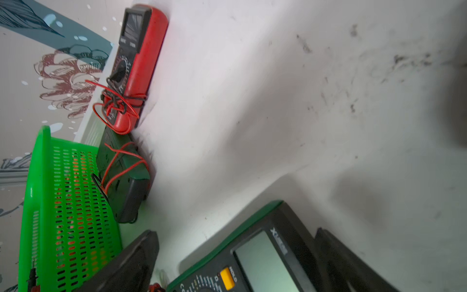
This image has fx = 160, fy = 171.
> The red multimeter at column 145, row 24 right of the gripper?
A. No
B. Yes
A
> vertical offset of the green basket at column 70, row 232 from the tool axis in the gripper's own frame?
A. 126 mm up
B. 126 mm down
B
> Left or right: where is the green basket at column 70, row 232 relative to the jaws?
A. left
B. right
A
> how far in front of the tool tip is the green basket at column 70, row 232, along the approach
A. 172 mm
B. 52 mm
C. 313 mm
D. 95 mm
D
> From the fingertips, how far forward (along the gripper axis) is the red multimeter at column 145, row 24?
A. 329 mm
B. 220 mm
B
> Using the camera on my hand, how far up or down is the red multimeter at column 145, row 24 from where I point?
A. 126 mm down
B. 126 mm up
B
